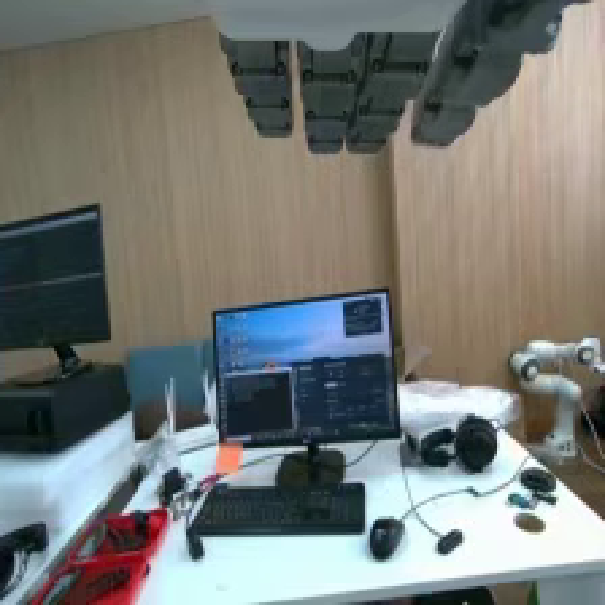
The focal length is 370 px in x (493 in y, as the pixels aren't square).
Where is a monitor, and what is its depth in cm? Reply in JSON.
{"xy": [311, 374], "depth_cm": 108.6}
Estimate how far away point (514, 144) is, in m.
2.544
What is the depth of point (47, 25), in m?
2.453
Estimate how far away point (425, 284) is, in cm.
255.9
